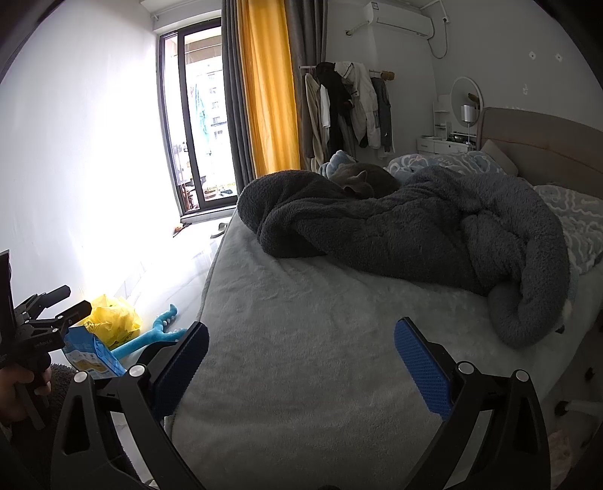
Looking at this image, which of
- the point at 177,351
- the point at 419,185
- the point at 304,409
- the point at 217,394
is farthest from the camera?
the point at 419,185

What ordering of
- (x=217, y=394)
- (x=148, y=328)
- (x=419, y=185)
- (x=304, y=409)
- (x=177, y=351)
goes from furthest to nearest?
(x=148, y=328) > (x=419, y=185) > (x=217, y=394) > (x=304, y=409) > (x=177, y=351)

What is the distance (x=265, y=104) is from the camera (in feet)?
5.522

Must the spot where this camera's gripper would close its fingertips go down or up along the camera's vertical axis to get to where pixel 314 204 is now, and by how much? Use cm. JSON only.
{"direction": "up", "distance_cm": 13.9}

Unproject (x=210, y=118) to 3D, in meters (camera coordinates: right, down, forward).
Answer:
(-0.940, -1.411, 1.980)

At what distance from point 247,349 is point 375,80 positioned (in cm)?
229.0

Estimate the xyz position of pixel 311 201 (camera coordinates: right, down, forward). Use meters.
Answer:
(0.022, -0.110, 0.479)

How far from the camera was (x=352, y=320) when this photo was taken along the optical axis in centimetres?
31.9

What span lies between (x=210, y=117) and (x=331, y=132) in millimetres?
1293

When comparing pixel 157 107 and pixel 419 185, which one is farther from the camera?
pixel 157 107

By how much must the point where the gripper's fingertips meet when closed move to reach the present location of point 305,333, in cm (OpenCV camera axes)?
(0.4, 7.1, 17.3)

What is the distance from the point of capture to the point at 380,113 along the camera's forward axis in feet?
5.659

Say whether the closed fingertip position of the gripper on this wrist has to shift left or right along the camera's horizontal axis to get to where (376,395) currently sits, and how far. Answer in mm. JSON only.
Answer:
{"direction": "right", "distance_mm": 79}

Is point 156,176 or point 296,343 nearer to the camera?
point 296,343

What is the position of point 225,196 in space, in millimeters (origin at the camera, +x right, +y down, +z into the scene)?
(-840, -643, 2439)

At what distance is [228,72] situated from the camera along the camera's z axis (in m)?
1.486

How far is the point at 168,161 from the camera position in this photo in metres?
2.001

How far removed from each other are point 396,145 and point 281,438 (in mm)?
2599

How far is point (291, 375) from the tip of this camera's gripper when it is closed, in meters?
0.152

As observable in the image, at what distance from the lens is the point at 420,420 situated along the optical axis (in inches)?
6.54

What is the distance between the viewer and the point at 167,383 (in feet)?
0.211

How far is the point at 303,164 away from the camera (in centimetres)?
202.1

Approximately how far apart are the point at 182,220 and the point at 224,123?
3.677 ft

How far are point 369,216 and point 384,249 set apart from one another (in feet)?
0.346

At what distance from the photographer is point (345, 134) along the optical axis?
176.8cm

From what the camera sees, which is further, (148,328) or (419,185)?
(148,328)

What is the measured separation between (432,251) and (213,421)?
0.419m
